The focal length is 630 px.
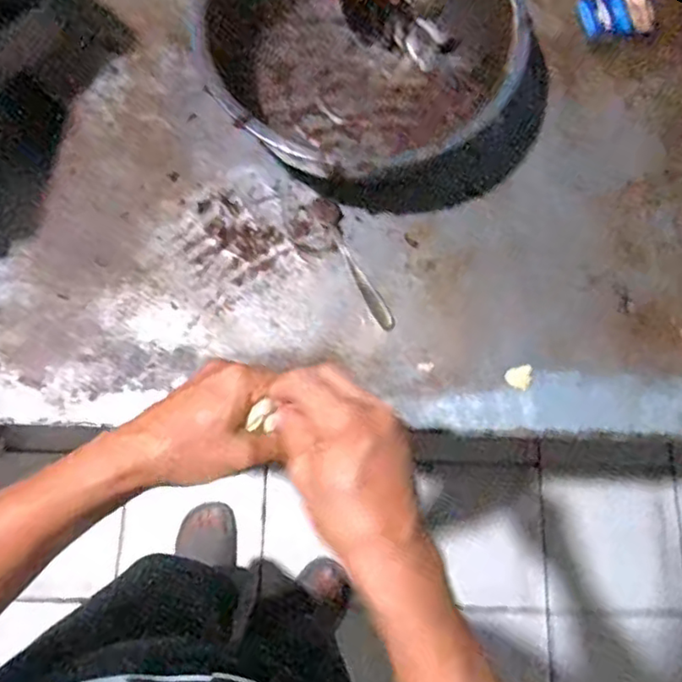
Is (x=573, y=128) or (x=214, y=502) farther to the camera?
(x=214, y=502)

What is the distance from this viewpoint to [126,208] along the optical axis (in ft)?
2.33

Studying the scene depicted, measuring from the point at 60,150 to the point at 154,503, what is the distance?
2.519ft

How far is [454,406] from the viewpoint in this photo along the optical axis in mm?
668

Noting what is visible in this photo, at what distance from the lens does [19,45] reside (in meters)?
0.67

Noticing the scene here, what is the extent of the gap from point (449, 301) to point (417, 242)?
7.6cm

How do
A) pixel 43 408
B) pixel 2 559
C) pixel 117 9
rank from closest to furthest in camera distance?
pixel 2 559 < pixel 43 408 < pixel 117 9

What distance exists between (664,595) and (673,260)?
90.5 cm

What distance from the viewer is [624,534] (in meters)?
1.37

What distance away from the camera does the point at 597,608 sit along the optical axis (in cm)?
135.4

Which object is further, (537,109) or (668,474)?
(668,474)

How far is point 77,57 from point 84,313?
0.977ft

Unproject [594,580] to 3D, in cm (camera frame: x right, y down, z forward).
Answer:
(55.6, 52.4, 137.5)

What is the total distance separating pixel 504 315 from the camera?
69.7cm

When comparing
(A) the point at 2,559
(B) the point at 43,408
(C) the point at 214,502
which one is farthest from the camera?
(C) the point at 214,502

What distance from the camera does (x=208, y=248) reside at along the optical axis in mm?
706

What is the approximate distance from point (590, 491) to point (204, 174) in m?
1.07

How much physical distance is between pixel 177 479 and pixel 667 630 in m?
1.28

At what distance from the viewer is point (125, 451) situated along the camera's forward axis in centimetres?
39.1

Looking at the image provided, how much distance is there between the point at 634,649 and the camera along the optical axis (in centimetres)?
129.9

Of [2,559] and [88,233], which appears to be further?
[88,233]

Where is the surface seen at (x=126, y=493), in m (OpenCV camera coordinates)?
(-0.132, 0.094, 0.388)

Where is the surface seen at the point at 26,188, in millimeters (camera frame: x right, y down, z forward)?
(-377, -184, 755)
